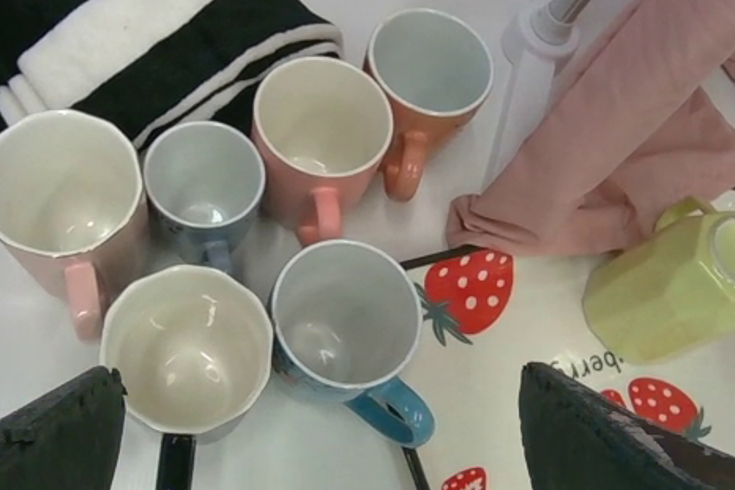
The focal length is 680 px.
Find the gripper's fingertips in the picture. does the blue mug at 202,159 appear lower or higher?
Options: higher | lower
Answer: higher
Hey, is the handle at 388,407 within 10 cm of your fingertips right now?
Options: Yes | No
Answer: No
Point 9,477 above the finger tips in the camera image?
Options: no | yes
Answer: no
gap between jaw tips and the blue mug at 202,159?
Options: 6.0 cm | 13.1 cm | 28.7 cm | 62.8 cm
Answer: 28.7 cm
